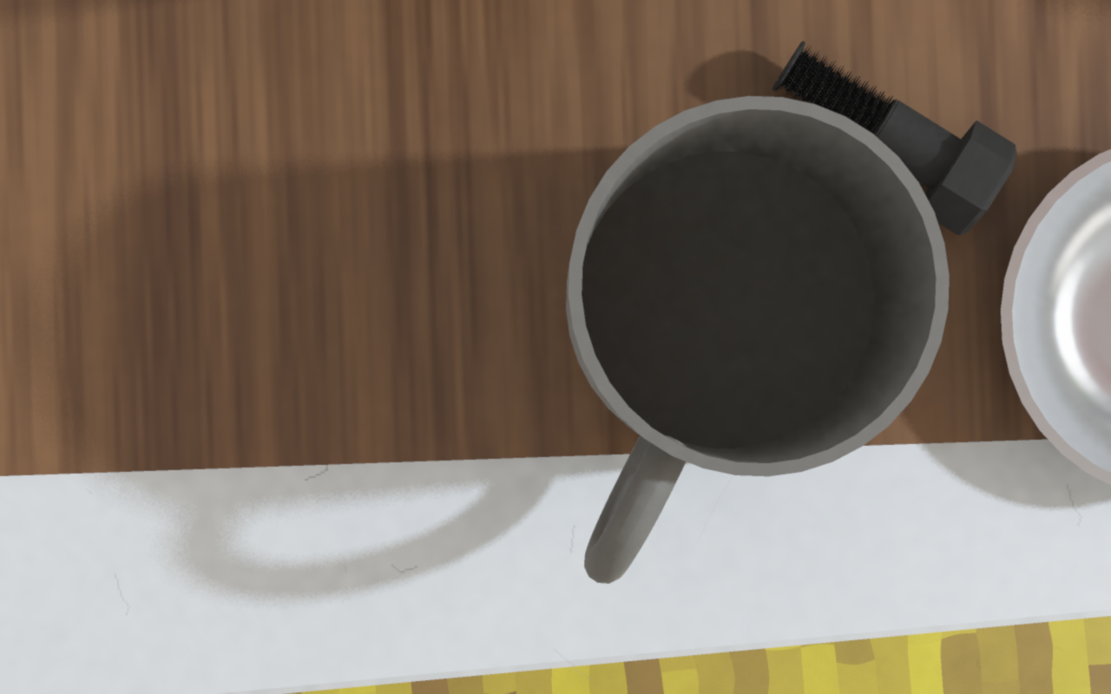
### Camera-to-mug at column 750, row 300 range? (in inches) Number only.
23.9

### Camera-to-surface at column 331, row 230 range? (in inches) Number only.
24.0

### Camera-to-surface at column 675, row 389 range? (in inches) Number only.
23.8

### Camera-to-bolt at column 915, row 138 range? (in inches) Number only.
23.2

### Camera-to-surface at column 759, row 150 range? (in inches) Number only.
23.4

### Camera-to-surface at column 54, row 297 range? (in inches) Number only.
24.0

